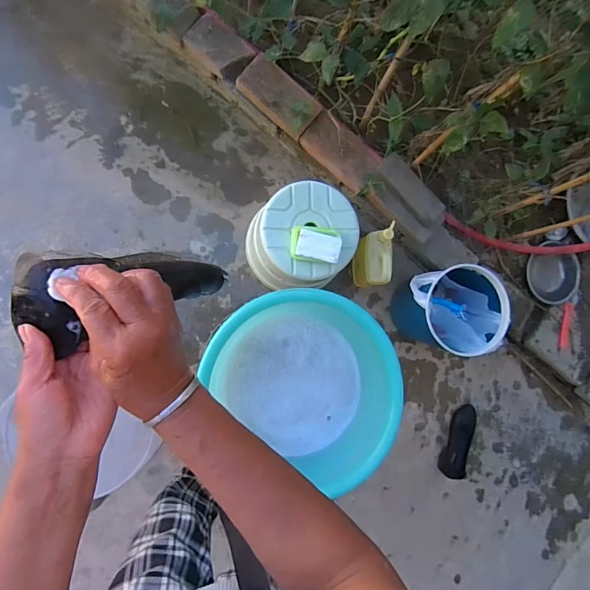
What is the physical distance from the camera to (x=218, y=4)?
1163 millimetres

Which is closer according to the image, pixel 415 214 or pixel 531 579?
pixel 415 214

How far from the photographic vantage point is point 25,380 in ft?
0.985

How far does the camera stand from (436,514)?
126.0 centimetres

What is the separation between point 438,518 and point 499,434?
1.099 feet

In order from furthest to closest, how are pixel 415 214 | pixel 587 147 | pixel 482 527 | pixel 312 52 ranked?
pixel 482 527 → pixel 415 214 → pixel 312 52 → pixel 587 147

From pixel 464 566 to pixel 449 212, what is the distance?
110.8cm

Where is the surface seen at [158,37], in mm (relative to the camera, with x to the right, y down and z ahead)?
(-402, -760, 1131)

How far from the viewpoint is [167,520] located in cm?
66.3

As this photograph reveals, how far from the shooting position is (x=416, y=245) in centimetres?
117.9

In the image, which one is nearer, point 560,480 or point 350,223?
point 350,223

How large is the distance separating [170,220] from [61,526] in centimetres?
97.3

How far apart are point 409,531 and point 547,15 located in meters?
1.337

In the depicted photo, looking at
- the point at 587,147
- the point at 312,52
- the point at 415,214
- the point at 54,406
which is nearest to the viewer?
the point at 54,406

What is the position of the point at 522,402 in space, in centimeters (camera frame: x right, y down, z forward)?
(75.8, 35.7, 132.6)

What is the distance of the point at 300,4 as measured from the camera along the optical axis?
99.9 cm

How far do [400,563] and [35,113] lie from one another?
5.652 feet

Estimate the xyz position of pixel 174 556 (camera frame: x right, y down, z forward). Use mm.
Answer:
(-178, 385, 583)

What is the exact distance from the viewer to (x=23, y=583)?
274 mm

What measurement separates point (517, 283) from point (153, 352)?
1.298 m

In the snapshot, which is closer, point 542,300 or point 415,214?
point 415,214

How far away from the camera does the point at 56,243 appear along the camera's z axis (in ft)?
3.630

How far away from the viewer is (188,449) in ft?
1.050
